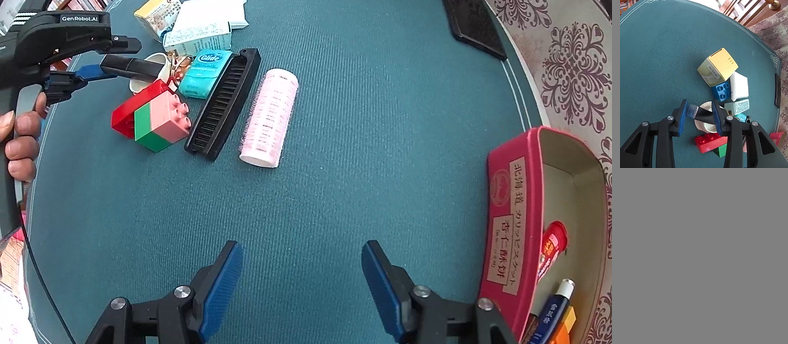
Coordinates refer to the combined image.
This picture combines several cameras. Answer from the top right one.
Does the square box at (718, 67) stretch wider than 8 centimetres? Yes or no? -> No
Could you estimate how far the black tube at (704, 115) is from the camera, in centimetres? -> Around 10.3 centimetres
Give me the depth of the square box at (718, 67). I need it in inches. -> Around 4.8 inches
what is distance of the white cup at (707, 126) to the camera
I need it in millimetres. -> Around 126 millimetres
